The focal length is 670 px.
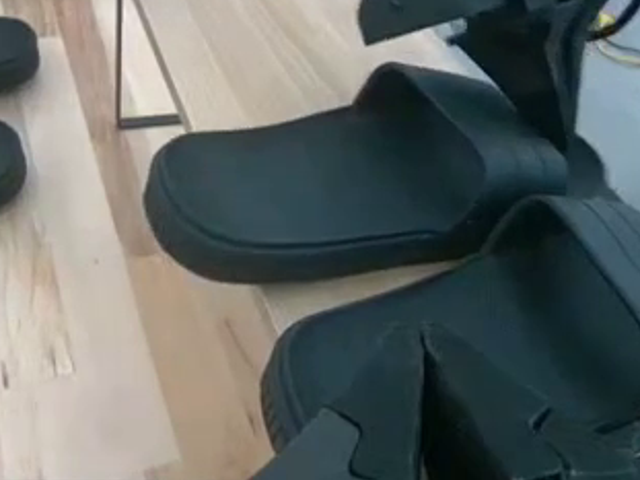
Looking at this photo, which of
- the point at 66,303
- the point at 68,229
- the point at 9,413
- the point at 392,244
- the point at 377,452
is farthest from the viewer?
the point at 68,229

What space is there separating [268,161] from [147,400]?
18.6cm

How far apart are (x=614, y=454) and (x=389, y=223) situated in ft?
0.74

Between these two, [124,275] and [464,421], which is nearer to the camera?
[464,421]

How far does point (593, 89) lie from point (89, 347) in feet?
8.19

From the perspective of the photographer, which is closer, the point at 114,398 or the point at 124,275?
the point at 114,398

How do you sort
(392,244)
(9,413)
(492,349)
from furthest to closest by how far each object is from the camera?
(9,413)
(392,244)
(492,349)

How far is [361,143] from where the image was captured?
0.32 meters

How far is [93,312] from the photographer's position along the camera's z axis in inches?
17.08

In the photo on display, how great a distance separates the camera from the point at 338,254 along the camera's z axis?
0.889ft

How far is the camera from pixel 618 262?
251 mm

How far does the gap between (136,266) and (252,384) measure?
4.64 inches

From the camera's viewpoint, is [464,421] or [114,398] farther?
[114,398]

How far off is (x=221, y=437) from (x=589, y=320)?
0.753 ft

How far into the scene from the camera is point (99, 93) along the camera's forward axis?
1.902ft

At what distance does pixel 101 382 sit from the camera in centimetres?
40.3

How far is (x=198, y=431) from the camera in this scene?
1.296ft

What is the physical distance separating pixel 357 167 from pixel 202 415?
0.617 ft

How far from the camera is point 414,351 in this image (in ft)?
0.30

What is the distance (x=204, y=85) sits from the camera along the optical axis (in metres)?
0.37

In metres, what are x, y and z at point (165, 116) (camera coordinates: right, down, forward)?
(-0.132, -0.106, 0.578)

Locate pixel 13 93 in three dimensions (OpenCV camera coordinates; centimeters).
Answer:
(-25.0, -12.0, 55.6)

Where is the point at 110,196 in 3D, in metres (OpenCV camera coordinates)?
(-0.155, -0.032, 0.503)
